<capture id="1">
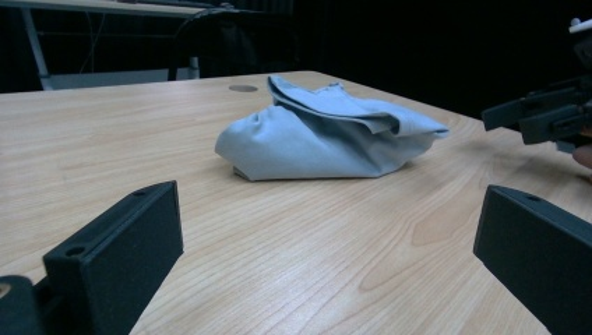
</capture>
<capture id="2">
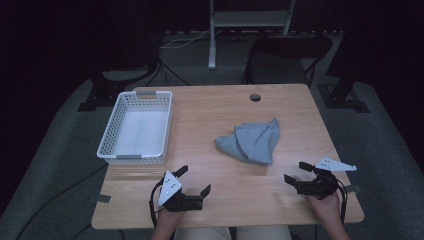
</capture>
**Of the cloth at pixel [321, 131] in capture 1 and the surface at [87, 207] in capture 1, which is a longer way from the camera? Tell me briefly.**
I'd go with the cloth at pixel [321, 131] in capture 1.

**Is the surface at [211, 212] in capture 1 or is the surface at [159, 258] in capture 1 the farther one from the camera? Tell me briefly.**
The surface at [211, 212] in capture 1, by depth.

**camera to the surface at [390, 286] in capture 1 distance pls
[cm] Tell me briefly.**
Looks like 16.6 centimetres.

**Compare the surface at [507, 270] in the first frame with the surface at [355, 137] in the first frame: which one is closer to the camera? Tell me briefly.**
The surface at [507, 270] in the first frame is the nearer one.

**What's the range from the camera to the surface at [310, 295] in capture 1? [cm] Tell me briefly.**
15.6 centimetres or so.

